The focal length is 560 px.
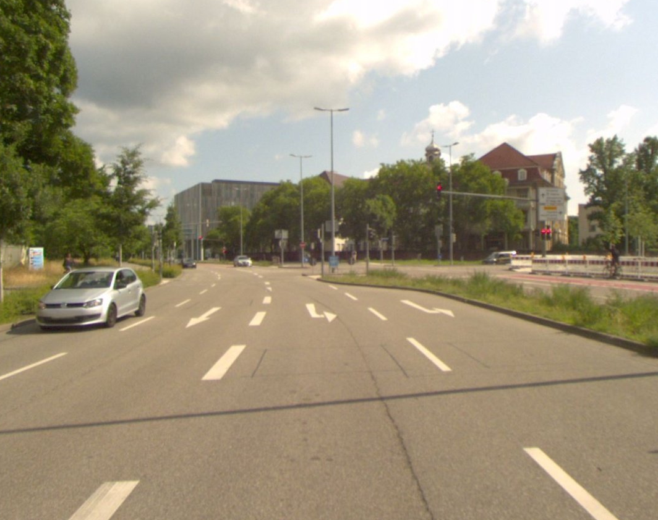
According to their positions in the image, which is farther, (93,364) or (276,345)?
(276,345)

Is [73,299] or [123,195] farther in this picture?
[123,195]

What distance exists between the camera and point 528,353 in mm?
9124

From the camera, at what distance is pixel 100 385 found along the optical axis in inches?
306

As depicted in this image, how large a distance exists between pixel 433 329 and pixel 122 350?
636 cm

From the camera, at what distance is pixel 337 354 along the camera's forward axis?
9429 millimetres

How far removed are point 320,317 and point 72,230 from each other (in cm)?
5152

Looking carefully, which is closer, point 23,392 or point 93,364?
point 23,392

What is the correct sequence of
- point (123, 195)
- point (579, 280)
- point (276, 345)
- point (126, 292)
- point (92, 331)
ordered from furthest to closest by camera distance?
point (579, 280)
point (123, 195)
point (126, 292)
point (92, 331)
point (276, 345)

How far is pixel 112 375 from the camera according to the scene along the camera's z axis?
8335 mm

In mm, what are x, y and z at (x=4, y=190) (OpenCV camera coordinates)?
(-8778, -1859, 15235)

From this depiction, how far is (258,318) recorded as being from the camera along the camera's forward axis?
15261 millimetres

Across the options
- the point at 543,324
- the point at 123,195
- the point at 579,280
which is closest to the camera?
the point at 543,324

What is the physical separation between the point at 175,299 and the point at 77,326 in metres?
9.87

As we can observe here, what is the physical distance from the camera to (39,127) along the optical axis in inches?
974

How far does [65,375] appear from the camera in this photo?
28.1ft

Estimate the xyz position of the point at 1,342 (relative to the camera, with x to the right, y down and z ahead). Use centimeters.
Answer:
(-714, 180, 1229)

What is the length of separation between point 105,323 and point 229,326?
2.85 m

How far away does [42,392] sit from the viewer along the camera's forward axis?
7481 mm

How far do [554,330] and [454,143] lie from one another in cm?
4774

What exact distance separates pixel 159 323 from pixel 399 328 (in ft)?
21.1

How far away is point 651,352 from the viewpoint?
7901 mm

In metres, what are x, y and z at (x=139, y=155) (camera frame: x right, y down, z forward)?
(-8.98, -4.91, 26.59)
